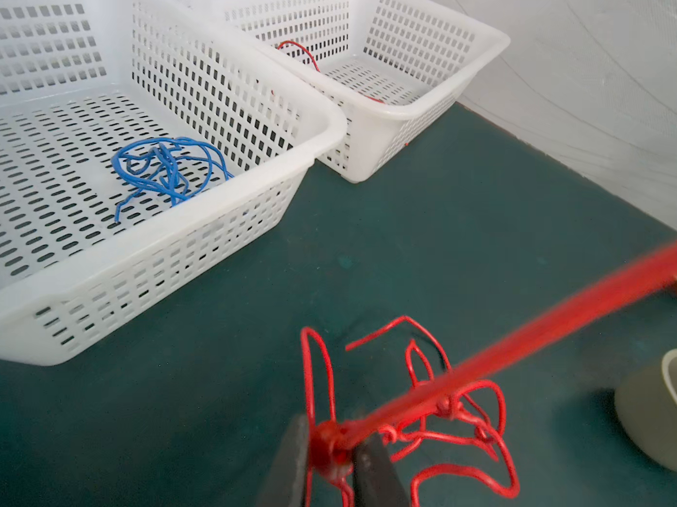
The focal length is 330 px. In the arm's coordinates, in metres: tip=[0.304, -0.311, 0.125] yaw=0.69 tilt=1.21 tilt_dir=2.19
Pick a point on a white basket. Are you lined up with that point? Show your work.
White basket: at (28, 70)
Going straight down, the gripper lands at: (325, 435)
Gap right in the image ≈ -0.284 m
Gap up in the image ≈ 0.317 m
Image right, in the arm's axes = (cos(yaw), sin(yaw)) = (cos(0.69), sin(0.69)) = (0.771, 0.637)
Image up, in the arm's axes = (-sin(yaw), cos(yaw)) = (-0.637, 0.771)
Move = gap right × image right + gap up × image up = -0.284 × (0.771, 0.637) + 0.317 × (-0.637, 0.771) = (-0.421, 0.063) m
New position = tip + move = (0.304, -0.311) + (-0.421, 0.063) = (-0.117, -0.248) m
Distance to move = √((-0.421)² + 0.063²) = 0.426 m
Lined up (within 0.02 m)? 0.426 ≥ 0.02, so no
